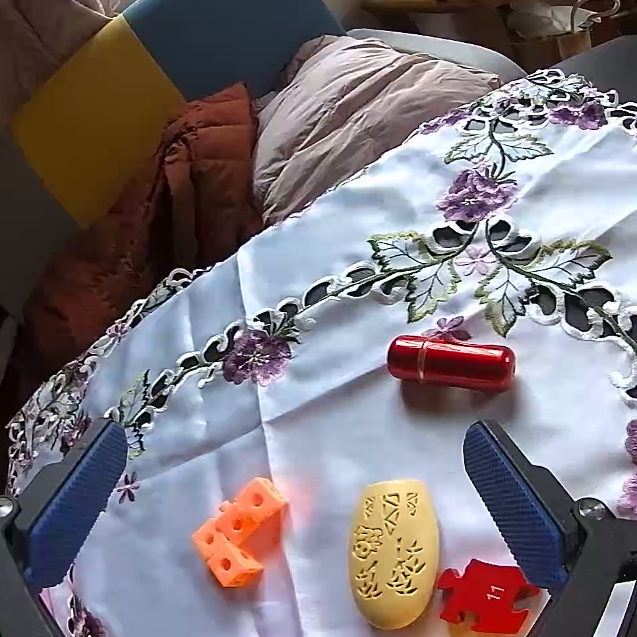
Comparing how far the purple flower embroidery @ <258, 357> and the embroidered white cloth are from the camera, the farther is the purple flower embroidery.
From the viewpoint of this photo, the red metal capsule is 21 cm away.
Measured across, the red metal capsule comes to 2 cm.
